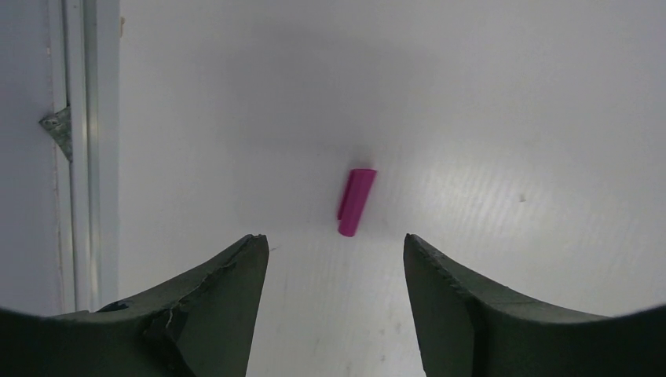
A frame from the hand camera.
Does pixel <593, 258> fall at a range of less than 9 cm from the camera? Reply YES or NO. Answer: NO
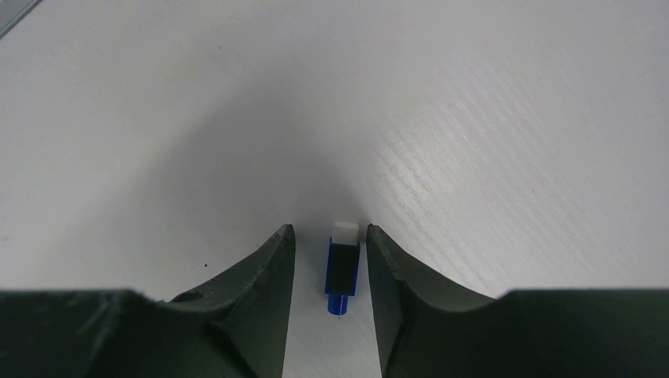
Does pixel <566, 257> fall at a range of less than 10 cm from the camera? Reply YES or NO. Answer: NO
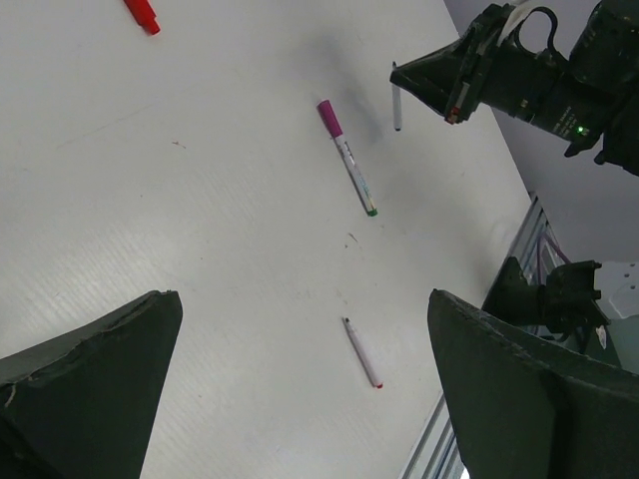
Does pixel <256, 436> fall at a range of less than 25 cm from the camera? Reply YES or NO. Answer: NO
